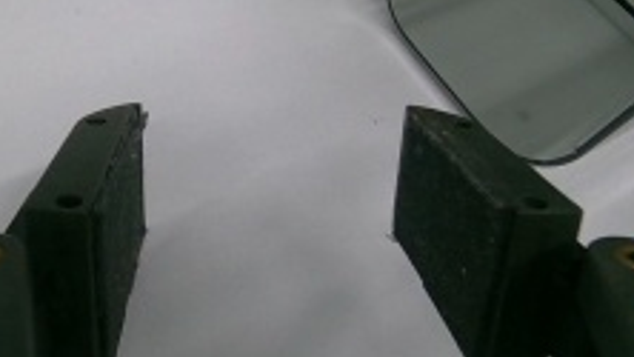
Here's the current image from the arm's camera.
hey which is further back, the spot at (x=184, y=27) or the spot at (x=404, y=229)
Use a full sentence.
In this photo, of the spot at (x=184, y=27) and the spot at (x=404, y=229), the more distant one is the spot at (x=184, y=27).
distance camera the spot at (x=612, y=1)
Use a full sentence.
The camera sees the spot at (x=612, y=1) at a depth of 179 millimeters.
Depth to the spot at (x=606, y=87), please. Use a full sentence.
The spot at (x=606, y=87) is at a depth of 162 millimeters.
